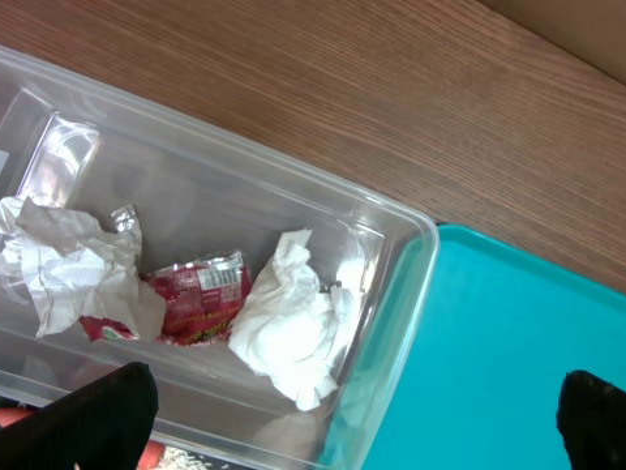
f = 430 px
In which direction and by how much should the end effector translate sideways to align with the red foil packet near x=194, y=299? Measure in centimetres. Leave out the unit. Positive means right.
Answer: -12.9
Along the approach vector, what's the offset from the TCP to the red foil packet near x=194, y=299? Measure in centimetres. Leave out the unit.
Answer: 20.8
Does the crumpled white napkins near x=291, y=320 lie closer than 40 cm to the tips of the claw? Yes or no?
Answer: yes
